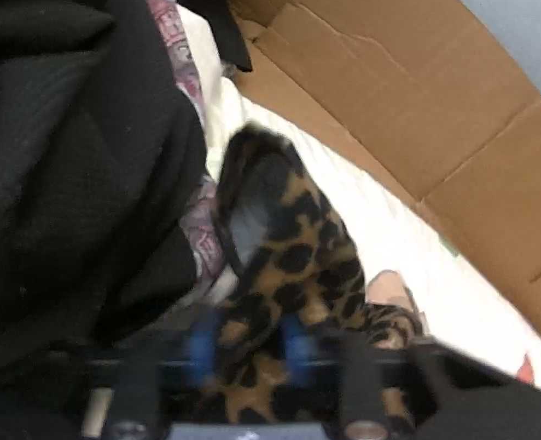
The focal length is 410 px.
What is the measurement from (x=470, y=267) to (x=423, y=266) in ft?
0.372

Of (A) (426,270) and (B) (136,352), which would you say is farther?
(A) (426,270)

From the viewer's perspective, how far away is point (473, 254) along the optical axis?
501mm

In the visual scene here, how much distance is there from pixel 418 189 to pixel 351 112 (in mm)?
125

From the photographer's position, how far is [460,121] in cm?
41.3

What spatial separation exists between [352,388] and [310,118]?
39.7 cm

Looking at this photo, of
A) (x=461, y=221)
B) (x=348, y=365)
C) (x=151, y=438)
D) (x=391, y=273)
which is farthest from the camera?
(x=461, y=221)

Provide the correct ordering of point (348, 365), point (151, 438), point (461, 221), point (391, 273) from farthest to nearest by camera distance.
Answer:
point (461, 221)
point (391, 273)
point (348, 365)
point (151, 438)

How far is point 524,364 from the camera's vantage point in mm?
430

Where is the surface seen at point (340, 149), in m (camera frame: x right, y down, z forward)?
(0.077, -0.077, 0.441)

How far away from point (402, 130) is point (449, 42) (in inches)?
4.65

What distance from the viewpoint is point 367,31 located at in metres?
0.398

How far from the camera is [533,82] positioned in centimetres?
38.3

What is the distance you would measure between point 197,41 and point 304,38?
0.652ft

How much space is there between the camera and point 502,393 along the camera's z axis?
6.7cm

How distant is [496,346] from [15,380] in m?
0.476

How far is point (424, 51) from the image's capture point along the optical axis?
15.10 inches

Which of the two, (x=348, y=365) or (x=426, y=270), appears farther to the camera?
(x=426, y=270)

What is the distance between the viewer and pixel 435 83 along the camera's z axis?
1.309 ft

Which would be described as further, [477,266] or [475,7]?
[477,266]

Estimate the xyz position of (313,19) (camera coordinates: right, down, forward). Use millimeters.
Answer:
(50, -222, 416)

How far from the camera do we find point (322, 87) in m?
0.458

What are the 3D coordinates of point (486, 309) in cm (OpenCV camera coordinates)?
(25.7, 10.5, 43.2)
